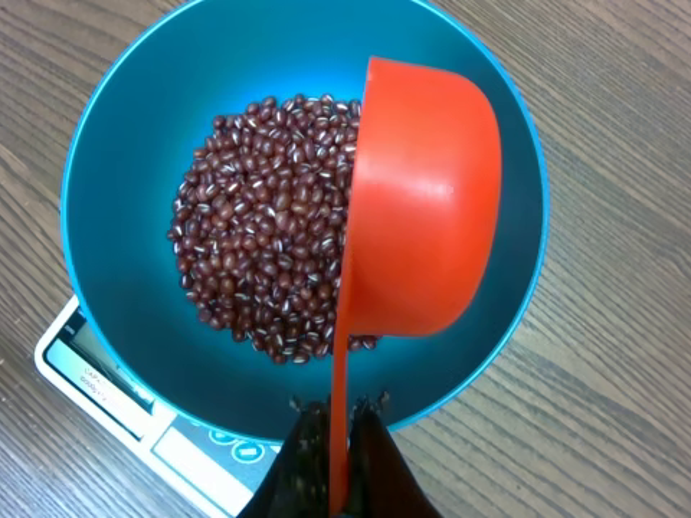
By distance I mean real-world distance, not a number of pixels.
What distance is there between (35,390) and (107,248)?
0.433 feet

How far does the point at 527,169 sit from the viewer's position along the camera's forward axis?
164 millimetres

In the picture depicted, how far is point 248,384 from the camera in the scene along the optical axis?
0.189 m

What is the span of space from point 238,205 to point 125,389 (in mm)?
113

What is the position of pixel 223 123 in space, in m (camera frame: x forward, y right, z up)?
(0.213, -0.055, 0.062)

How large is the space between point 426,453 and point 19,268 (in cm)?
24.3

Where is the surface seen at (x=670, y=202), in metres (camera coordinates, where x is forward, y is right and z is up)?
(0.266, 0.188, 0.033)

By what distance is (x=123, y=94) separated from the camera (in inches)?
6.67

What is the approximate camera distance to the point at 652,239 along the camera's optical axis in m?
0.263

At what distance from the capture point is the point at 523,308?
0.153 meters

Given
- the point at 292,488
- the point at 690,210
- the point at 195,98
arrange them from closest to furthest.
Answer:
the point at 292,488, the point at 195,98, the point at 690,210

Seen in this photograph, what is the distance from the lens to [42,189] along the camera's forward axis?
0.861ft

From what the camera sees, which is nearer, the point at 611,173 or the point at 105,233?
the point at 105,233

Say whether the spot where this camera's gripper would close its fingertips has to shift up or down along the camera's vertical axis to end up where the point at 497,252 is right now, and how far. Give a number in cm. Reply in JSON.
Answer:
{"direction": "up", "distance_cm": 3.7}

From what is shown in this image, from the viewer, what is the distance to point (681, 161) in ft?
0.883

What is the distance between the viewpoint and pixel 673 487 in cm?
24.7

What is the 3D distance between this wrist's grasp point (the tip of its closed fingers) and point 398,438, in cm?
16.7

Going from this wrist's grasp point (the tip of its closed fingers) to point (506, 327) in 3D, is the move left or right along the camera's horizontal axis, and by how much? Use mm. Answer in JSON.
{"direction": "right", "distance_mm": 52}

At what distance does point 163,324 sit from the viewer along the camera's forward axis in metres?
0.185

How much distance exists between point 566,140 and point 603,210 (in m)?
0.046

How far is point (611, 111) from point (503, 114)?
0.486 feet

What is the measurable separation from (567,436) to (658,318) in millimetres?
84

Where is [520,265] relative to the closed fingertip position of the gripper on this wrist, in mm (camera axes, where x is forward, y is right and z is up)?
(69, 61, 32)

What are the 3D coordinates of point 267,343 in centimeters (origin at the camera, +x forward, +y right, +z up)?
(20.5, -3.4, -3.7)

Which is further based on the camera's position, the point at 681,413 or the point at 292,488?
the point at 681,413

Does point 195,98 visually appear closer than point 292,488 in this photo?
No

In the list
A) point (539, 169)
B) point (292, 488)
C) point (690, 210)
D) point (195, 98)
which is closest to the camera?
point (292, 488)
